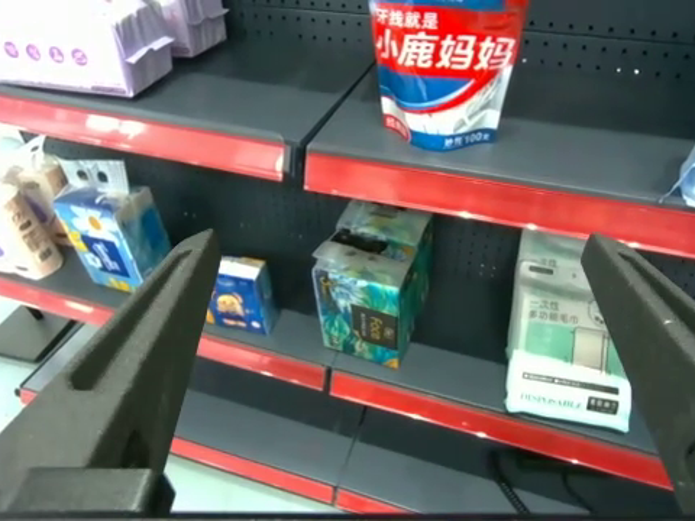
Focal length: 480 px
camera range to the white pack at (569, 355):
26.5 inches.
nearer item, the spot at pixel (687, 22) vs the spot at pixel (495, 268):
The spot at pixel (687, 22).
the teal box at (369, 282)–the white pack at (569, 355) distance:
12.4 inches.
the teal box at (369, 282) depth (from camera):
24.9 inches.
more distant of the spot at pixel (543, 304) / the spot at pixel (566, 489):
The spot at pixel (566, 489).
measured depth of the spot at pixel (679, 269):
28.5 inches.
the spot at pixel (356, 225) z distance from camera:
27.3 inches.
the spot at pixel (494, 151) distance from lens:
18.9 inches.
